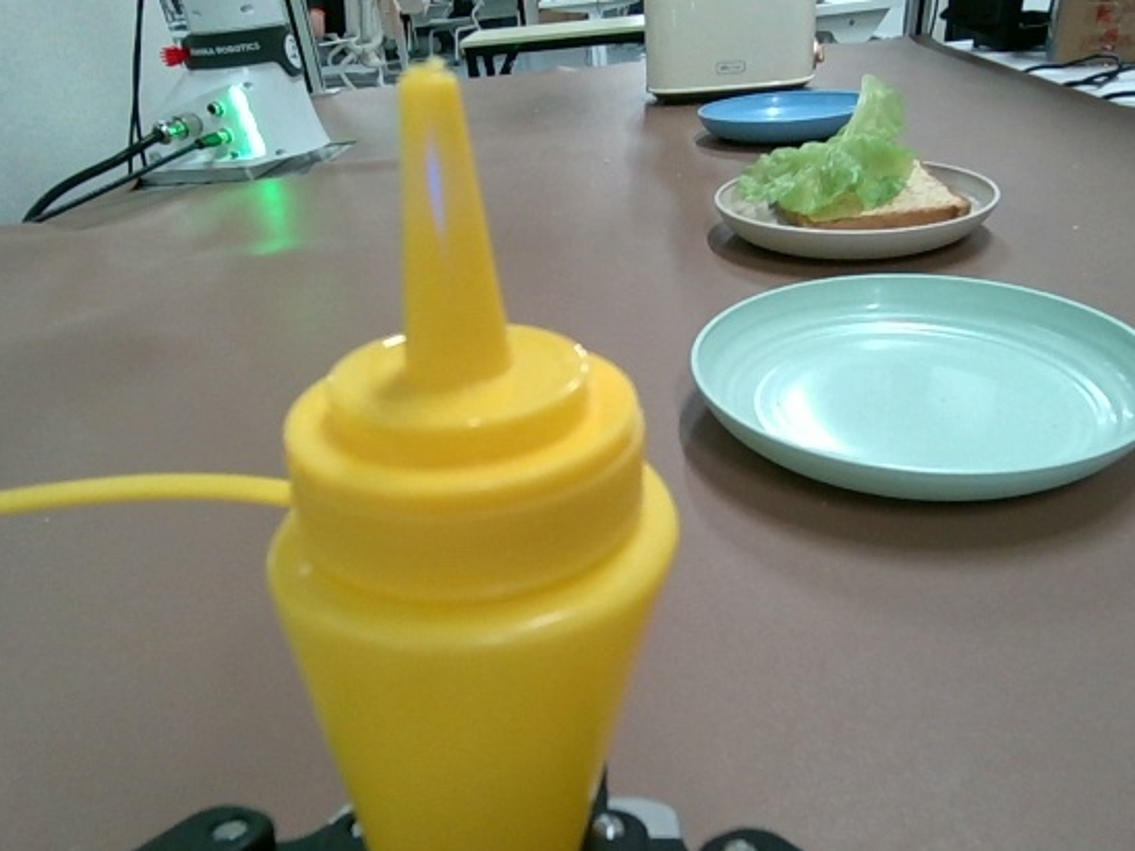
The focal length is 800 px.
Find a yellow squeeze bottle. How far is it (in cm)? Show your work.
Position in the image: (475, 545)
Edges: (291, 476), (660, 588)
Size in pixels = √((660 − 291)² + (588 − 476)²) = 386 px
Physical size ≈ 3.7 cm
Depth = focal length × physical size ÷ size in pixels = 800 × 3.7 ÷ 386 = 7.7 cm
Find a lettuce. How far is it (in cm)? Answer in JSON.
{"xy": [833, 179], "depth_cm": 55.9}
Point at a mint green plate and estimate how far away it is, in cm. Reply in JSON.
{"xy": [899, 386], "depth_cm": 37.5}
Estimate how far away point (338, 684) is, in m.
0.077
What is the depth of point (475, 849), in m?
0.087
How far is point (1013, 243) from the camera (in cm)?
54.3
